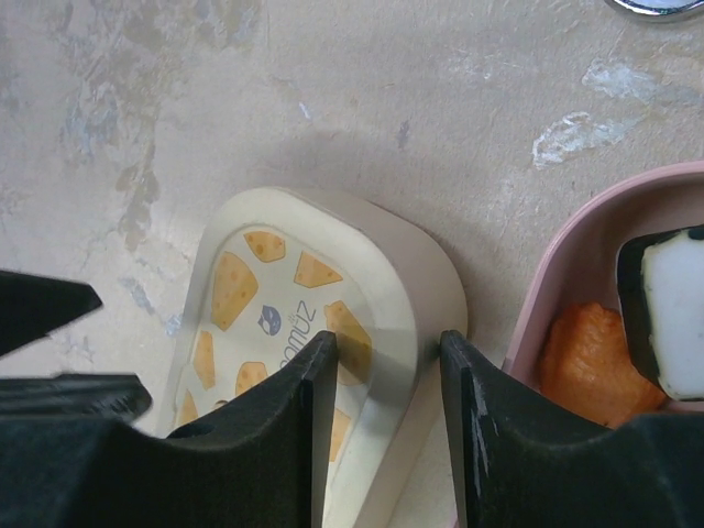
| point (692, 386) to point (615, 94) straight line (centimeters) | 8.8 |
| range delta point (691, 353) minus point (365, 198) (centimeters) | -9.9 |
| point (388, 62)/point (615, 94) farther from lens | point (388, 62) |
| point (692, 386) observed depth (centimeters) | 10.1 |
